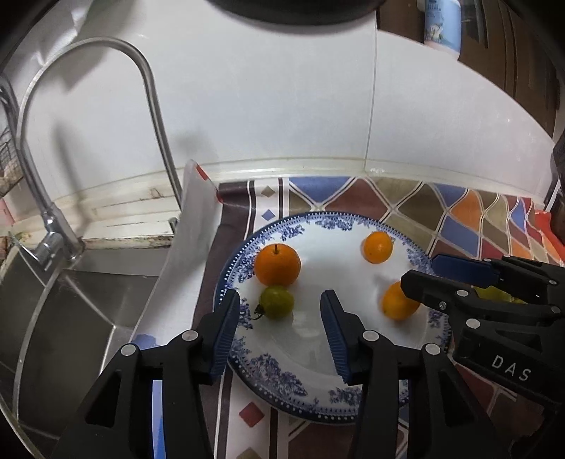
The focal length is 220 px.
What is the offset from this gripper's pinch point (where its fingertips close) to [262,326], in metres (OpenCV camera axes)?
(-0.014, 0.034, 0.033)

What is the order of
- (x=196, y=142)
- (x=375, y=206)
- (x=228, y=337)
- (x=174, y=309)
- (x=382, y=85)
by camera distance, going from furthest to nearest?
(x=375, y=206) > (x=196, y=142) > (x=382, y=85) > (x=174, y=309) > (x=228, y=337)

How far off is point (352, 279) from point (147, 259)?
254 mm

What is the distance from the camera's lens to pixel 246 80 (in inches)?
7.84

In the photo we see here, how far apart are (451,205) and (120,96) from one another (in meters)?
0.520

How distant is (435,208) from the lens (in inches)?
10.58

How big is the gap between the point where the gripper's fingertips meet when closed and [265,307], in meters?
0.036

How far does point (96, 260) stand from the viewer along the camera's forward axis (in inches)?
9.96

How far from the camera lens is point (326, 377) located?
13.0cm

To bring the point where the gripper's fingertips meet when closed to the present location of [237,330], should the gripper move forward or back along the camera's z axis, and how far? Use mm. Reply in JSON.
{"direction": "forward", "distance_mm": 26}

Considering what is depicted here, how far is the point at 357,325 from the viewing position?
0.282 ft

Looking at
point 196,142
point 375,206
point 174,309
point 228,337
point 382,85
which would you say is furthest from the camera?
point 375,206

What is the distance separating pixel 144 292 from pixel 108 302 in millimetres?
60

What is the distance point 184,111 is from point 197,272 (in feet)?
0.650

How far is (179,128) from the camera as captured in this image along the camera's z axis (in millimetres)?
235

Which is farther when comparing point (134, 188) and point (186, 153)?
point (134, 188)

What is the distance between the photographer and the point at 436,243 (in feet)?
0.757

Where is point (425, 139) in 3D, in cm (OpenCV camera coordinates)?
(21.2, -14.5, 23.9)

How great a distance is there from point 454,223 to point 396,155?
142mm

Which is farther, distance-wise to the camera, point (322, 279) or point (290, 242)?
point (290, 242)

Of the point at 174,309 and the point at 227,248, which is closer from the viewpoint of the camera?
the point at 174,309

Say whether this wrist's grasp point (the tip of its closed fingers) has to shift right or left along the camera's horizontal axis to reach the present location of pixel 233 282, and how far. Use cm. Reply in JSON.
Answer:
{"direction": "left", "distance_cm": 4.2}

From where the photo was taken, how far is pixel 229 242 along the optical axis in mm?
238

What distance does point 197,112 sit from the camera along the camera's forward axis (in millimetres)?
223

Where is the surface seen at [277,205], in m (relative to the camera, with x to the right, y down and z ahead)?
(-0.003, -0.045, 0.280)

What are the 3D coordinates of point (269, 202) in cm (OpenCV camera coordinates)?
(-1.3, -4.9, 27.8)

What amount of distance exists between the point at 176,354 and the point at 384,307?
0.159m
